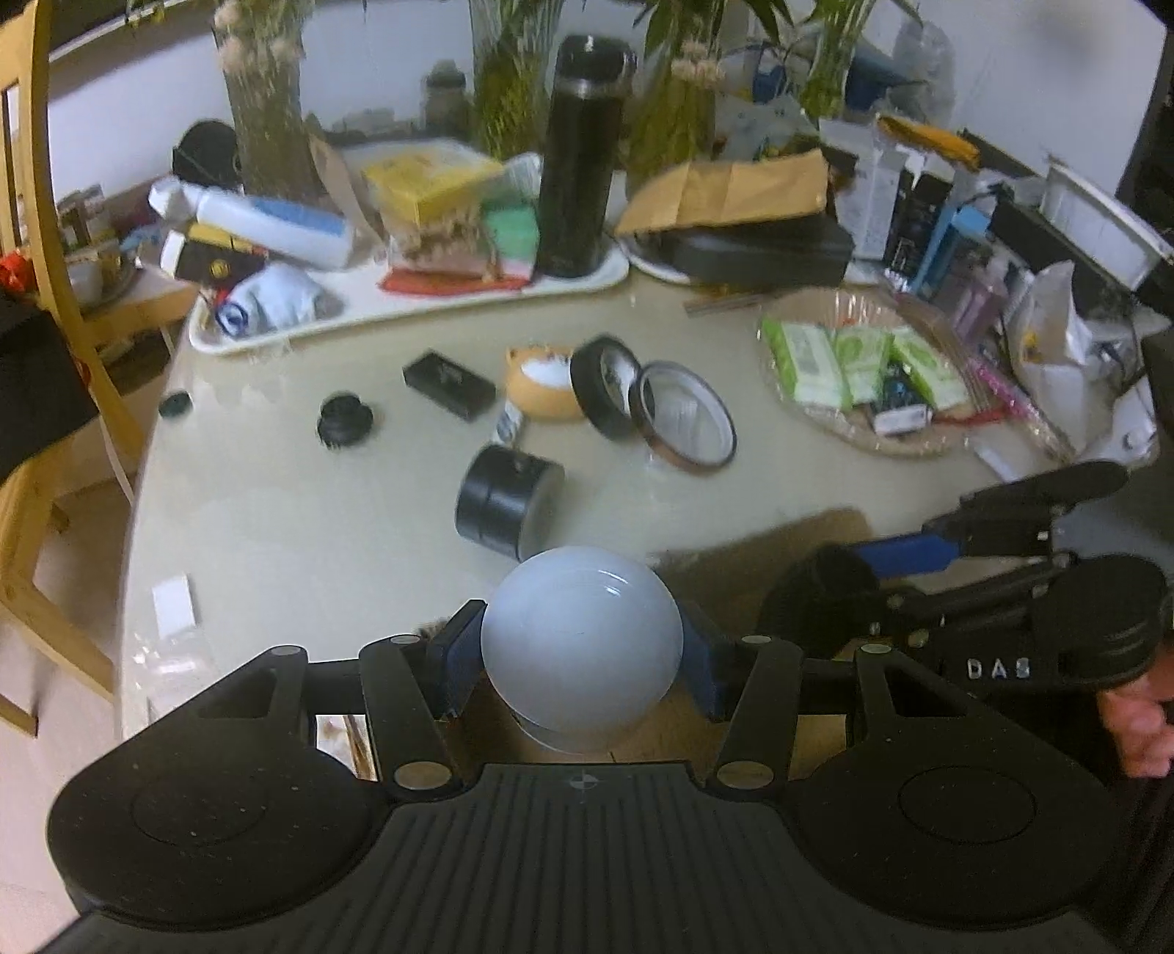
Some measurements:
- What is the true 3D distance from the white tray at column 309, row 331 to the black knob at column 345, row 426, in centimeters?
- About 12.2 cm apart.
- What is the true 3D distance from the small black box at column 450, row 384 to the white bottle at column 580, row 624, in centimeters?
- About 28.7 cm apart.
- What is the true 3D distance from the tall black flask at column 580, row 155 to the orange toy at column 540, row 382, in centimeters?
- About 22.8 cm apart.
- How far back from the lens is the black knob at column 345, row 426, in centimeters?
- 33.9 cm or so.
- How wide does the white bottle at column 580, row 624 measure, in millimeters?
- Best guess: 49 mm.
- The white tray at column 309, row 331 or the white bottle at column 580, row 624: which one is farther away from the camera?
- My answer is the white tray.
